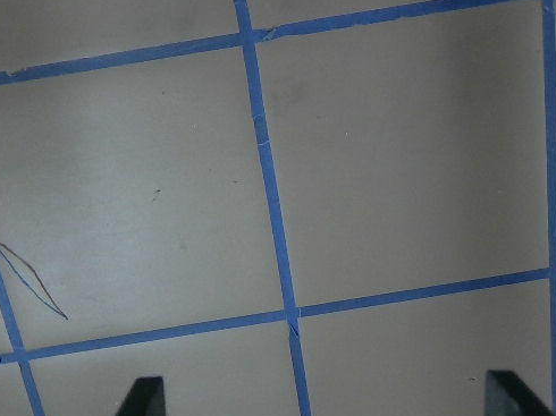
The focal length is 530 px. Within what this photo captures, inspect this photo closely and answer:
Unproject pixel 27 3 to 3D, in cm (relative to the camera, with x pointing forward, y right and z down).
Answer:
(40.1, -19.1, -15.6)

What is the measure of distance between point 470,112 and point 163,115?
251 mm

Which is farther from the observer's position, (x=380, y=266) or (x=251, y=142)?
(x=380, y=266)

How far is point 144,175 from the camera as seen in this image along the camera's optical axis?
17.29 inches

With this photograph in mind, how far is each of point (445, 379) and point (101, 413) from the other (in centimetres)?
32.4

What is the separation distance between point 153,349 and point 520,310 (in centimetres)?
33.6

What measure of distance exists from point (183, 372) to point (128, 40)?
29.5 centimetres

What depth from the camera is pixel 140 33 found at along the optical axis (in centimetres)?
40.9

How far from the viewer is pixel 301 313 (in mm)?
477

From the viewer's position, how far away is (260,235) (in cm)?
45.6

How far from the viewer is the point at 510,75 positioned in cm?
42.4

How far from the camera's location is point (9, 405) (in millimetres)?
494

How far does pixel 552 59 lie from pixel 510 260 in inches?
6.84

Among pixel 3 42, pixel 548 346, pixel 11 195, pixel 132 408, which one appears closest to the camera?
pixel 132 408

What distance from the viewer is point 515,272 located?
0.471 m

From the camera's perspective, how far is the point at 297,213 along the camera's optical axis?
0.452 metres

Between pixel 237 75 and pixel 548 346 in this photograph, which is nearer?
pixel 237 75

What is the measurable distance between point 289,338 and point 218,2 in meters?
0.294

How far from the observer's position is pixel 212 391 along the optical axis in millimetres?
496

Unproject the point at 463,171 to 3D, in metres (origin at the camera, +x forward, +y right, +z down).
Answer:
(0.445, 0.157, -0.031)

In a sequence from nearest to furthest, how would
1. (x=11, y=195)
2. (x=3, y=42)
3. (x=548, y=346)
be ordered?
(x=3, y=42)
(x=11, y=195)
(x=548, y=346)

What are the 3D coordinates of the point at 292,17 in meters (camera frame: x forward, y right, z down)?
(0.409, 0.011, -0.149)

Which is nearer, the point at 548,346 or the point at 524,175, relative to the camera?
the point at 524,175
